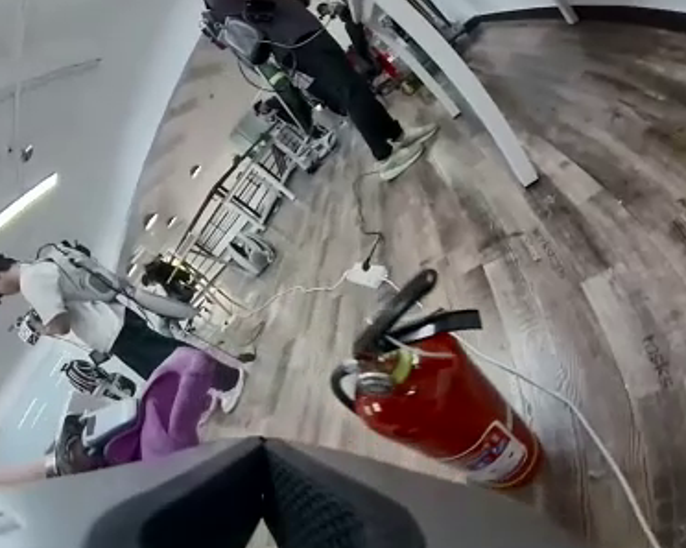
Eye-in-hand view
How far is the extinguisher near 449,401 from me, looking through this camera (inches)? Estimated at 9.6 inches.
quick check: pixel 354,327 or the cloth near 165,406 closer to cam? It looks like the cloth near 165,406 is nearer.
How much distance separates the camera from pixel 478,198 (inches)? Roughly 38.8 inches.
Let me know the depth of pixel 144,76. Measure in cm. About 266.4 centimetres from the camera.
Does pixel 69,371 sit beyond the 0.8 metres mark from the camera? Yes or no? yes
